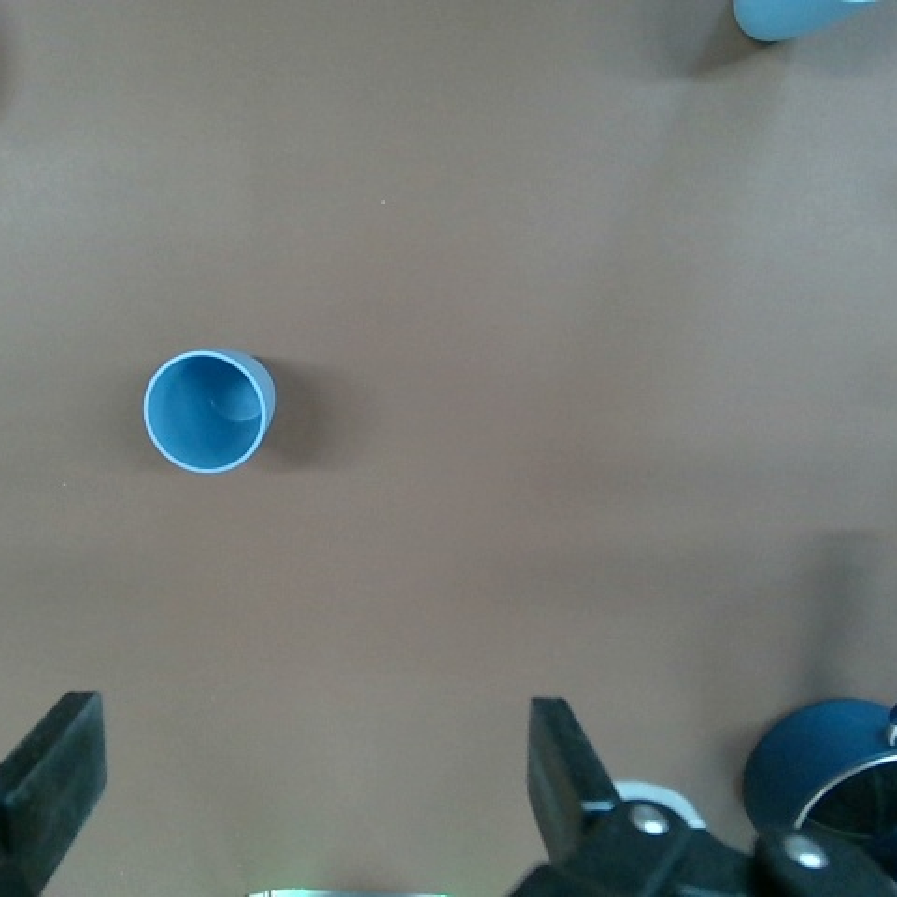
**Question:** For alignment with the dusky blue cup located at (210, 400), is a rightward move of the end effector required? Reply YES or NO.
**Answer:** NO

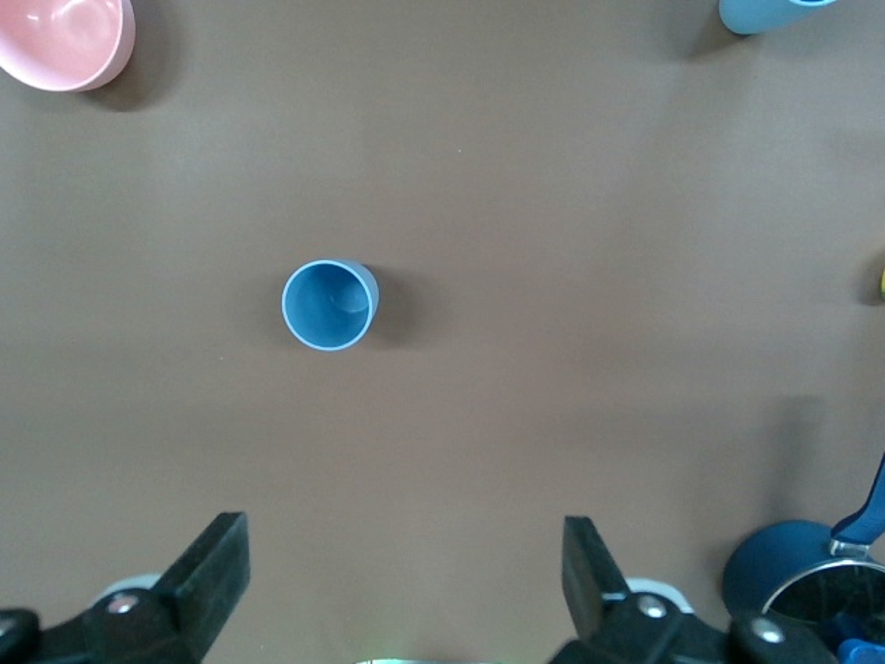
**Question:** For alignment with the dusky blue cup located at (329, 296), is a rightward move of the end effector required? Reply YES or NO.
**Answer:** NO

